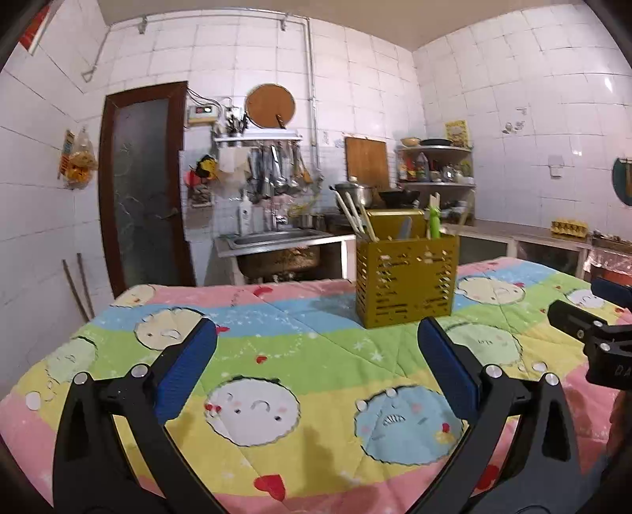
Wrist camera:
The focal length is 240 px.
From the lens, the surface at x=437, y=348 is about 8.7 centimeters away.
From the viewpoint of this photo, the yellow slotted utensil holder @ x=407, y=277 is 32.9 centimeters away.
From where the picture was taken, the cartoon-print quilt @ x=300, y=348 is about 29.5 centimeters away.
The camera is separated from the brown door @ x=144, y=186 by 126.8 centimeters.
In this image, the depth of the green frog-headed utensil @ x=435, y=220 is roughly 37.7 centimeters.
In this photo, of the sink @ x=277, y=241 and the surface at x=516, y=199, the more distant one is the surface at x=516, y=199.
The knife @ x=405, y=228 lies at roughly 36.3 centimeters from the camera.
The distance between the lens and the surface at x=384, y=138 is 196.5 centimeters.
